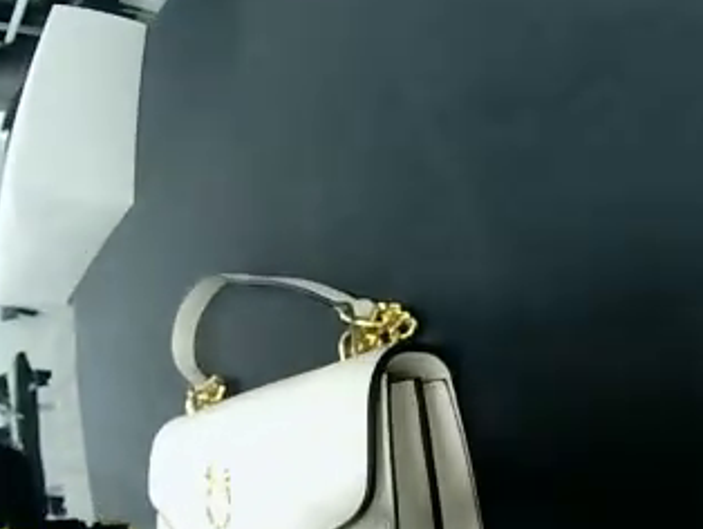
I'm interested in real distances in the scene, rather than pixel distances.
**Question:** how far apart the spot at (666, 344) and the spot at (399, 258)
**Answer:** I'd say 11.8cm.

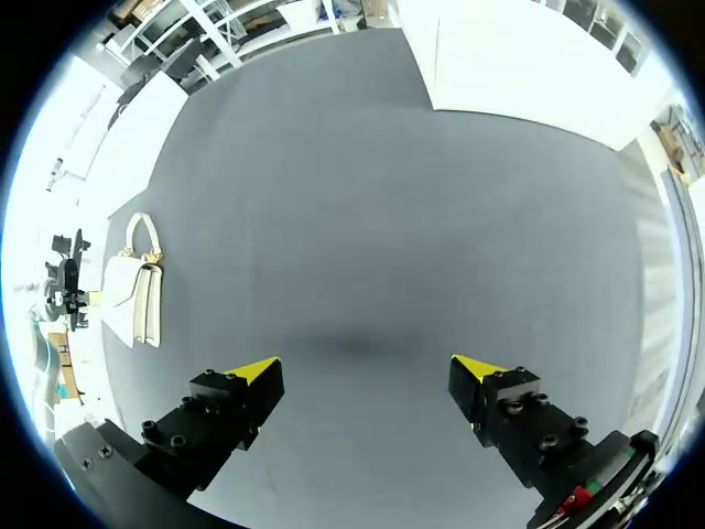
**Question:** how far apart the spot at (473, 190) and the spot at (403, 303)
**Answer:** I'd say 13.5cm.

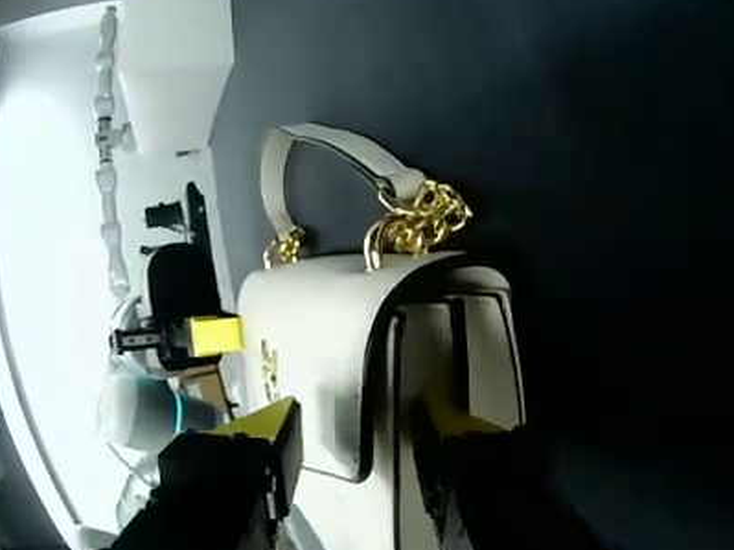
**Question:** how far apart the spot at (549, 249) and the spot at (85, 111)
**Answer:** I'd say 328.6cm.

